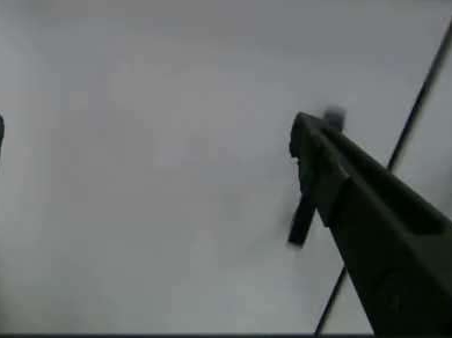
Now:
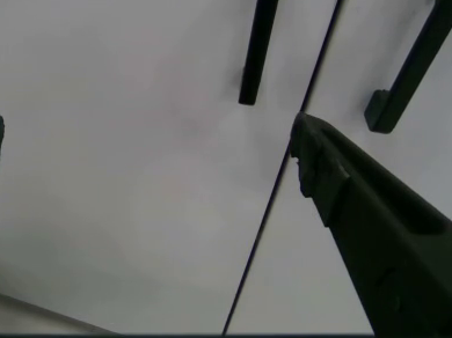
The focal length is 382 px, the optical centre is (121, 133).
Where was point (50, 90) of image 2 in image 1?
[114, 196]
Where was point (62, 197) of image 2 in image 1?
[102, 294]
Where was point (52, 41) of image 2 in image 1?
[126, 157]
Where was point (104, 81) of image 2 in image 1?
[165, 198]
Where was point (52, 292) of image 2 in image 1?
out of view
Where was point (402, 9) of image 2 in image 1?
[447, 190]
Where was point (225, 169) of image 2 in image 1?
[267, 301]
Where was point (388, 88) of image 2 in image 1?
hidden
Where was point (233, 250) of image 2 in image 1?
out of view
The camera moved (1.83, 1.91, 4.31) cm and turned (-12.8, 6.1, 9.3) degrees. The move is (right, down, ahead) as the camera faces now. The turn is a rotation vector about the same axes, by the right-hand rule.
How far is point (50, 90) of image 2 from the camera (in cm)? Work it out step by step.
Same point in image 1: (114, 196)
Lens distortion: small
Without the rotation = (114, 196) rotated by (12.8, -6.1, -9.3) degrees = (77, 114)
Disparity in x = 77 - 50 = 27 px
Pixels from centre = 77 - 121 = -44 px
Depth = (focal length × move right - pixels from centre × move ahead) / disparity = (382 × 1.83 - (-44) × 4.31) / 27 = (699.06 - (-189.64)) / 27 = 888.7 / 27 = 32.9 cm
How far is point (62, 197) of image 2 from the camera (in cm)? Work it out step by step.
Same point in image 1: (102, 294)
Lens distortion: small
Without the rotation = (102, 294) rotated by (12.8, -6.1, -9.3) degrees = (82, 206)
Disparity in x = 82 - 62 = 20 px
Pixels from centre = 82 - 121 = -39 px
Depth = (focal length × move right - pixels from centre × move ahead) / disparity = (382 × 1.83 - (-39) × 4.31) / 20 = (699.06 - (-168.09)) / 20 = 867.15 / 20 = 43.4 cm
